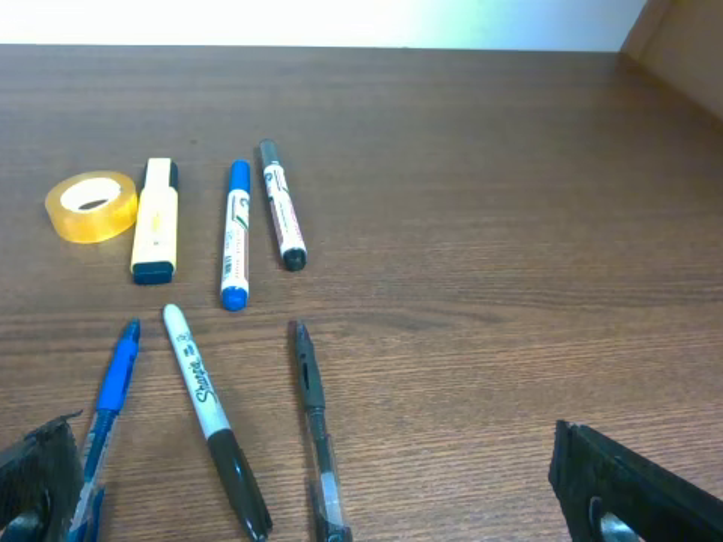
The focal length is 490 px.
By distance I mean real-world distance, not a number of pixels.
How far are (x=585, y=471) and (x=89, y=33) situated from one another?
2.007 feet

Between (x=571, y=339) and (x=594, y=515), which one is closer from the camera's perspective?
(x=594, y=515)

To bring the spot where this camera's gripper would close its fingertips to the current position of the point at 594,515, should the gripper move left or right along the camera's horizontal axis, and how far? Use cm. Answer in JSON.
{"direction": "right", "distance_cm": 4.8}

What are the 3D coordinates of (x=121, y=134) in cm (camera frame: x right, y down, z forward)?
(-20.4, -11.6, 39.7)

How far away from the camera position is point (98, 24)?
0.50 metres

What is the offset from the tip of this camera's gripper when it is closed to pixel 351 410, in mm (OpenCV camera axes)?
(3, 37, 156)

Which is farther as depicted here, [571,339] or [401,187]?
[401,187]

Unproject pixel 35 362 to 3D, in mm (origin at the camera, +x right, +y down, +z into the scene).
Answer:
(-171, 48, 241)

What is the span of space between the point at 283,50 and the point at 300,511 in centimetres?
50.0

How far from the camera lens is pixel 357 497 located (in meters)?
0.22

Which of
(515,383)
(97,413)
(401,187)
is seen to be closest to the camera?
(97,413)

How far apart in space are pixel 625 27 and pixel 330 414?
26.28 inches

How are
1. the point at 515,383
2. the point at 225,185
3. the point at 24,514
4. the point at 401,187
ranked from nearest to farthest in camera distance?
1. the point at 24,514
2. the point at 515,383
3. the point at 225,185
4. the point at 401,187

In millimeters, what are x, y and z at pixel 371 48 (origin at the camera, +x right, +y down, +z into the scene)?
(11, -267, 587)

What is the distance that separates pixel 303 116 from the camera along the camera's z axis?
0.46 meters

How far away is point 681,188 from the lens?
17.63 inches

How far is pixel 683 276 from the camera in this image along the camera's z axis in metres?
0.36

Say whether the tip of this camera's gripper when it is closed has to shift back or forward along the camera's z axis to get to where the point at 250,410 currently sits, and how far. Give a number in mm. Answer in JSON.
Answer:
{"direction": "forward", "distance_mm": 148}

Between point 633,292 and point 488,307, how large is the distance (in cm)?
10.7

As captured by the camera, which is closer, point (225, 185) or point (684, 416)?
point (684, 416)

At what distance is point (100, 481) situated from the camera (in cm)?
20.7

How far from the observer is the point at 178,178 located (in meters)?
0.37

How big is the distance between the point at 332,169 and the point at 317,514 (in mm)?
267

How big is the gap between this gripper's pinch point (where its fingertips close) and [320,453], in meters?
0.14

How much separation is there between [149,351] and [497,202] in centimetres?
28.1

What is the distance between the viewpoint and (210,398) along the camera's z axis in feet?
0.77

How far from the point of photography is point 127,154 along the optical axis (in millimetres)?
379
